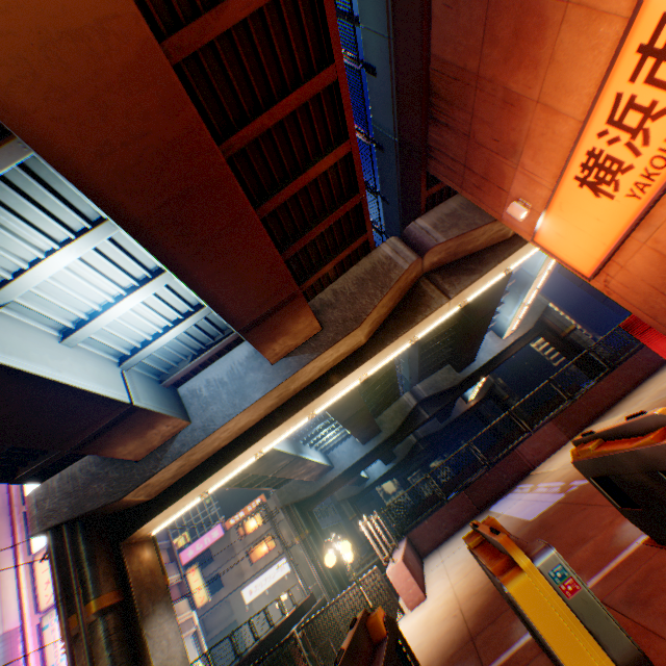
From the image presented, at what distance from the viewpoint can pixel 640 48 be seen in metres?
4.56

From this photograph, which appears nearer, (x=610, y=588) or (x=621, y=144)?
(x=610, y=588)

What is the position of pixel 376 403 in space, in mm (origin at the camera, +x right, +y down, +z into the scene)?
(3700, 6018, 28531)

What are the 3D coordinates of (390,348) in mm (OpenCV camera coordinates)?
(2188, 572, 12617)

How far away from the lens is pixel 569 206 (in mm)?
6902

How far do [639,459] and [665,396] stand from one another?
846 centimetres

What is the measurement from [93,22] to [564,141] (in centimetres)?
763

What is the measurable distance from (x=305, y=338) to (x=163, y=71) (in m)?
8.07

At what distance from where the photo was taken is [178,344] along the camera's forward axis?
10.6m

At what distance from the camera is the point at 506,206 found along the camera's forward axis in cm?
866

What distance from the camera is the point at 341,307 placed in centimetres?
1173

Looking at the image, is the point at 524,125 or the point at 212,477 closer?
the point at 524,125

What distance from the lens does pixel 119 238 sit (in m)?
7.29

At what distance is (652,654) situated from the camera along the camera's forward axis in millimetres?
2574

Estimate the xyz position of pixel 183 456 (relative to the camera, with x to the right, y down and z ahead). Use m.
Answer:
(-4.86, 4.02, 10.84)

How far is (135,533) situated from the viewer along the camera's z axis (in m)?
11.6

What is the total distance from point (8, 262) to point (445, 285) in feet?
40.6

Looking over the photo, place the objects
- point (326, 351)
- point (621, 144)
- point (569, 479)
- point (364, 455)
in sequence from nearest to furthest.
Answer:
1. point (621, 144)
2. point (569, 479)
3. point (326, 351)
4. point (364, 455)

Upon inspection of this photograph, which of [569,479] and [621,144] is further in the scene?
[569,479]

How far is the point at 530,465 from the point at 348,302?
9.68 m

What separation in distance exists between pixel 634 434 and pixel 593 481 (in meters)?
1.27

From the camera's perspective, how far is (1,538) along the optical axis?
20828mm

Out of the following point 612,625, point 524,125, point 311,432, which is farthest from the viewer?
point 311,432
